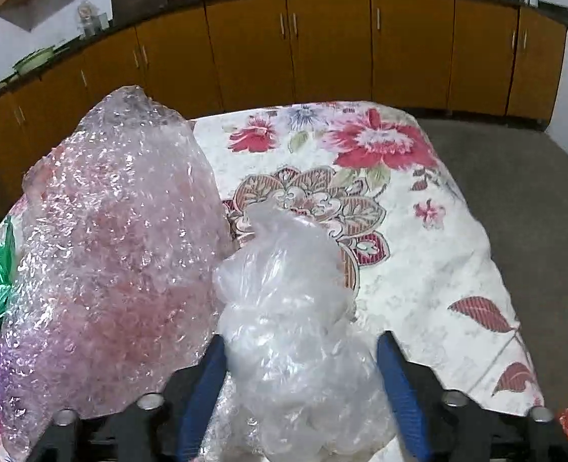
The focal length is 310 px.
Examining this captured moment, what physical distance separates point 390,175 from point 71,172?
0.704ft

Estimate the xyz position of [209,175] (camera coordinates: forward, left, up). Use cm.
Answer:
(18.5, 4.6, 3.4)

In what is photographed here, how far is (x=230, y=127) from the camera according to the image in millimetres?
337

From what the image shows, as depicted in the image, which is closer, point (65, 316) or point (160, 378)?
point (65, 316)

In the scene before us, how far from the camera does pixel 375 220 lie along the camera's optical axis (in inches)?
7.67

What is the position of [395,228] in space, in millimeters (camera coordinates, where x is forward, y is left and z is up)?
(186, -69, 3)

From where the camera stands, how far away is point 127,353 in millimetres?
112

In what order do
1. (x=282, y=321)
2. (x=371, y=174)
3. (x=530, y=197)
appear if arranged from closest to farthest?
(x=282, y=321) → (x=371, y=174) → (x=530, y=197)

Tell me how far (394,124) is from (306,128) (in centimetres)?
9.3

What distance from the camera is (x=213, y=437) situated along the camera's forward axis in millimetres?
109

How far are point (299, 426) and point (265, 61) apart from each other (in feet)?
5.021

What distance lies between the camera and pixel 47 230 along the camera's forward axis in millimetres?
106

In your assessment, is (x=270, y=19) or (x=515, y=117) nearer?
(x=270, y=19)

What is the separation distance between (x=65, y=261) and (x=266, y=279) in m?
0.085

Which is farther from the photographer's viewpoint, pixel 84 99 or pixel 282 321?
pixel 84 99

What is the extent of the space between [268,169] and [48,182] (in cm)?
17.7

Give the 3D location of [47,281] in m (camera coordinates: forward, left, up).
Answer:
(0.096, 0.094, -0.017)

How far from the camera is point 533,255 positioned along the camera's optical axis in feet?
2.443

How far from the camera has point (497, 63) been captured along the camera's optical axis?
1.166 meters

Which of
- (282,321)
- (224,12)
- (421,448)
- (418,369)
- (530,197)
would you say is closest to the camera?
(421,448)

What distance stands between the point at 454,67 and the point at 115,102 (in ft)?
5.347

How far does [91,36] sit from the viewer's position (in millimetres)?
1192

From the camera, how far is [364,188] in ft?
0.731
